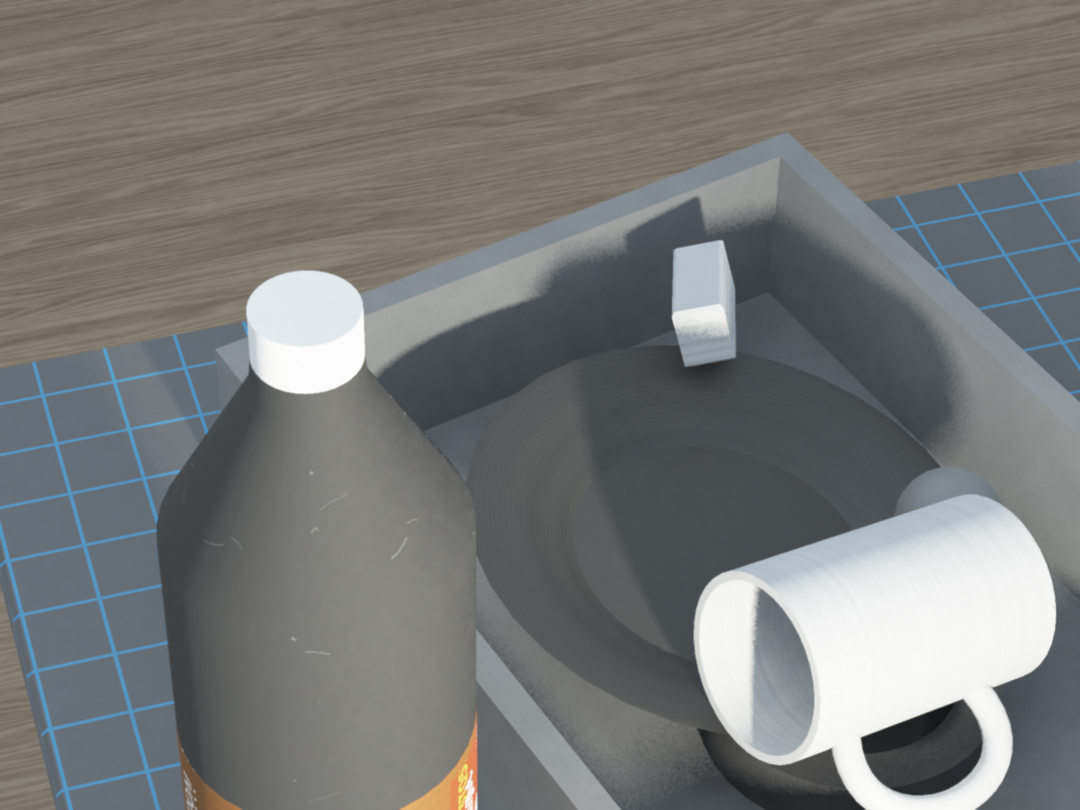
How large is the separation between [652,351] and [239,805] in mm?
343

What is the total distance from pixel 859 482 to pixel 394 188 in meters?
1.621

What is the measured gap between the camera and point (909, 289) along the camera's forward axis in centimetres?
114.2

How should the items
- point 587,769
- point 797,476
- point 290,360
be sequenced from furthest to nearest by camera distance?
point 797,476 > point 587,769 > point 290,360

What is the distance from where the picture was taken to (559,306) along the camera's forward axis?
3.857 feet

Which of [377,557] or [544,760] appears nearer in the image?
[377,557]

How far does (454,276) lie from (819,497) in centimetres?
16.3

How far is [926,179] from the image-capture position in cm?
271.4

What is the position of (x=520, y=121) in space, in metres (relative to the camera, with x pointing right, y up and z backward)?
(-0.018, 0.266, -2.771)

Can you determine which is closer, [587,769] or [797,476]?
[587,769]

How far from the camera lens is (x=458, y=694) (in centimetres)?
83.6

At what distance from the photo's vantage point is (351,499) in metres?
0.777

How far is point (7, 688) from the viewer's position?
224.7 cm

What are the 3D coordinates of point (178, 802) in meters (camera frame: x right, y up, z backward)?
(-0.127, -0.140, -1.041)

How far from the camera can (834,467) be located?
1114 millimetres

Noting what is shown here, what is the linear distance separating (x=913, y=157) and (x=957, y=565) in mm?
1792

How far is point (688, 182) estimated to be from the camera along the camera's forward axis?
118.0cm
